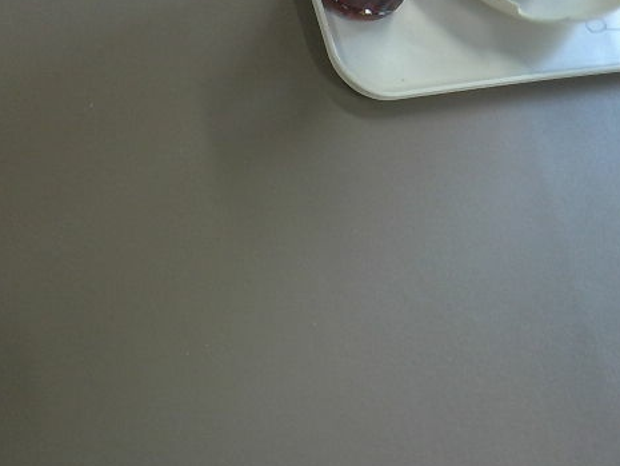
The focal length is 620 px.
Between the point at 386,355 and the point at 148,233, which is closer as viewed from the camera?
the point at 148,233

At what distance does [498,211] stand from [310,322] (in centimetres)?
14.9

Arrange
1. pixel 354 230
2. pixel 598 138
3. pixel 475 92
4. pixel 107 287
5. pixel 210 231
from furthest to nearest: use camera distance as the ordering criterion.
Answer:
pixel 598 138 → pixel 475 92 → pixel 354 230 → pixel 210 231 → pixel 107 287

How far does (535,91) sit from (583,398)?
0.206m

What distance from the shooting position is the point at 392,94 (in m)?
0.388

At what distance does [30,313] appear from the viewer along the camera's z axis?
0.287m

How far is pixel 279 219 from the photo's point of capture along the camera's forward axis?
34.6 cm

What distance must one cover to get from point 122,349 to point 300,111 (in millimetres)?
171

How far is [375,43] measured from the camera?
39.9cm

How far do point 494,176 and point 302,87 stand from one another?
0.448 ft

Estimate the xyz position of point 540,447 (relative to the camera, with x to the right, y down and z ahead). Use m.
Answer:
(0.134, 0.125, 0.363)

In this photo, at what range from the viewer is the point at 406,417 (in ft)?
1.113

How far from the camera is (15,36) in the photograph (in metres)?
0.323

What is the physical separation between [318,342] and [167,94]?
160 mm

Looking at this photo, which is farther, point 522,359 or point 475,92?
point 475,92

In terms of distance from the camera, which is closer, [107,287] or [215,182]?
[107,287]

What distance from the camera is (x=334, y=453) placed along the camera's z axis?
31.9 cm

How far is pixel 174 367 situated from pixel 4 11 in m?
0.208

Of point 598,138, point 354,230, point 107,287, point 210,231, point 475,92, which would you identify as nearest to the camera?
point 107,287

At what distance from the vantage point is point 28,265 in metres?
0.293

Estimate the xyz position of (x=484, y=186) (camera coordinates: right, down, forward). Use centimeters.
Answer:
(11.0, -2.9, 40.2)

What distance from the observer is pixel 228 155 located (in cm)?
34.6

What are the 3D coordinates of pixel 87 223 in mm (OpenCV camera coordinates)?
(-112, -5, 308)
